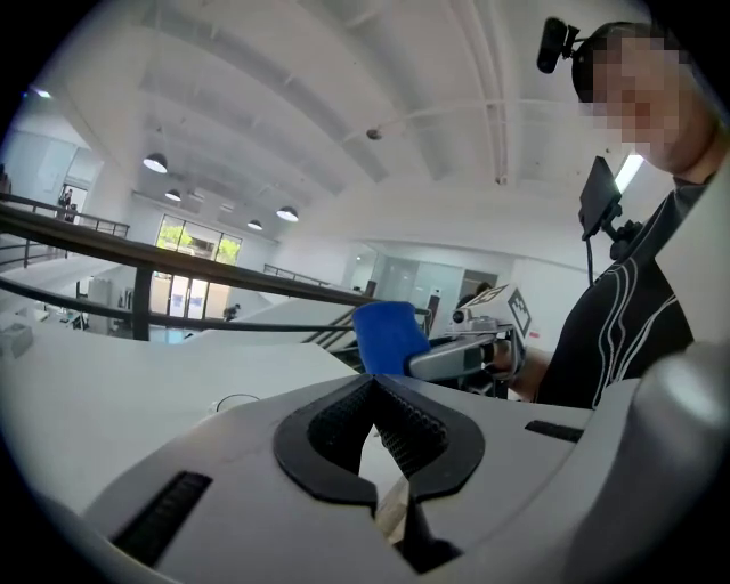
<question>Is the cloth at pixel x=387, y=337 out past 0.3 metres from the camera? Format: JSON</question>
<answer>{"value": false}</answer>
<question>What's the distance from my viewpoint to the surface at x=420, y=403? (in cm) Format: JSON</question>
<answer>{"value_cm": 7.1}</answer>
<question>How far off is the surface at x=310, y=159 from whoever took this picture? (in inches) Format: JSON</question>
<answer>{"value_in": 134.3}</answer>
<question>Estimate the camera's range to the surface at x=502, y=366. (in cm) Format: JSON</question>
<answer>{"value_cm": 16.8}</answer>
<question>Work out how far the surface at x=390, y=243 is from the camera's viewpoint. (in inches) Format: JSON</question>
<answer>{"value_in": 158.4}</answer>
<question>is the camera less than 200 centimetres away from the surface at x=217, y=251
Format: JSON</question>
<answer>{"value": false}</answer>
